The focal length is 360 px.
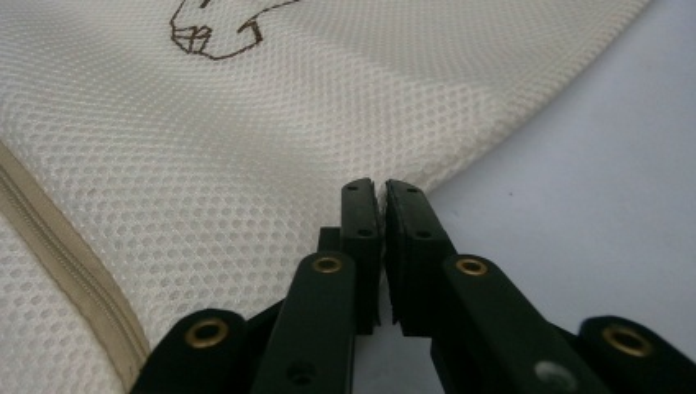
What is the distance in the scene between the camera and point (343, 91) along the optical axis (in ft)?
0.488

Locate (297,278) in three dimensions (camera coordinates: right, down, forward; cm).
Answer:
(-0.9, 1.5, 6.7)

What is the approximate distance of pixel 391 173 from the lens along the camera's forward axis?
11.5 centimetres

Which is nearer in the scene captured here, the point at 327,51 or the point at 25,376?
the point at 25,376

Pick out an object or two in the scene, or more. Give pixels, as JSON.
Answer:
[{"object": "mesh", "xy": [247, 164]}]

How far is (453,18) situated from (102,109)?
16.5 cm

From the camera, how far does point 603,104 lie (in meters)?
0.154

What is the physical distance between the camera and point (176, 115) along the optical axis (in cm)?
14.2

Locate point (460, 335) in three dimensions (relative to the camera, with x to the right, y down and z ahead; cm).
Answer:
(2.0, 2.5, 6.3)

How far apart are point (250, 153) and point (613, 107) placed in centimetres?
15.4

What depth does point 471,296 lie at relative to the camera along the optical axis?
0.202ft

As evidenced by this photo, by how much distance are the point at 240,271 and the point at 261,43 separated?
11.9 cm

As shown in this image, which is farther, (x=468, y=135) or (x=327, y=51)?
(x=327, y=51)

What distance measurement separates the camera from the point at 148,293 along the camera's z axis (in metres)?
0.096

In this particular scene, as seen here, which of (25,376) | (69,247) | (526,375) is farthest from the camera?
(69,247)

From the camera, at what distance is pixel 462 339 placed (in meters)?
0.062

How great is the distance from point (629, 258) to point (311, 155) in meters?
0.116

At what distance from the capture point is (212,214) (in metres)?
0.104
